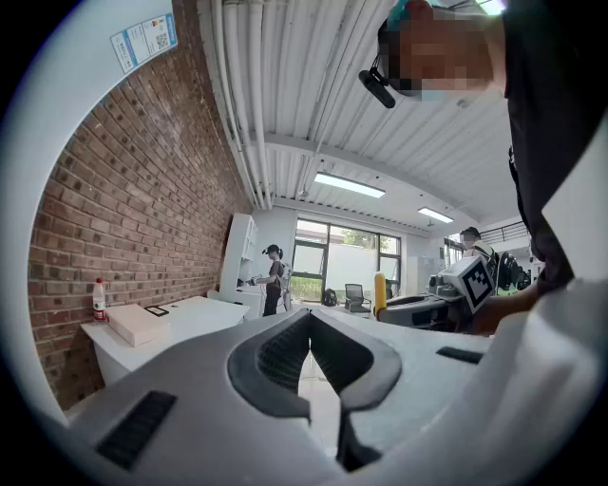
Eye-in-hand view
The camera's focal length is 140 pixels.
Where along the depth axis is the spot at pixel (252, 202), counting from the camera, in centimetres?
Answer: It's about 320.8cm away.
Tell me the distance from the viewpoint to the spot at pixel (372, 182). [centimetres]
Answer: Depth: 256.7cm.
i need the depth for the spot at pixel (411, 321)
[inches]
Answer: Somewhere near 6.4in.
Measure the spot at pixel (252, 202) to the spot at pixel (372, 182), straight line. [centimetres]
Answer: Somewhere around 268.1cm.
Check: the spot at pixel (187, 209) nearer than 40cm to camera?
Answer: no
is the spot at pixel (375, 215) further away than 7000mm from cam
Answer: no
